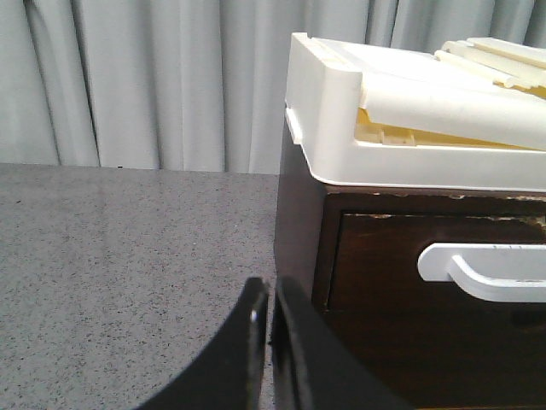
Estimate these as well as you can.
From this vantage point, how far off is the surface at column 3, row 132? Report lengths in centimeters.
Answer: 73.7cm.
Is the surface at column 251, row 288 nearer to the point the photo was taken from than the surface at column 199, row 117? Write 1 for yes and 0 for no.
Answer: 1
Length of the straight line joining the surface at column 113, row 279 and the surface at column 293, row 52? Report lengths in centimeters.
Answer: 32.6cm.
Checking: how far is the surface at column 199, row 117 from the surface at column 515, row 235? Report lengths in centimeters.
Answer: 56.2cm.
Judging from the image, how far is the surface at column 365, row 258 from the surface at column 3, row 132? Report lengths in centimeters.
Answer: 71.2cm.
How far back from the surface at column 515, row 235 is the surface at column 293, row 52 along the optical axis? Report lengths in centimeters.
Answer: 14.7cm.
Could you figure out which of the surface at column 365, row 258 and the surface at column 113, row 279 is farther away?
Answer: The surface at column 113, row 279.
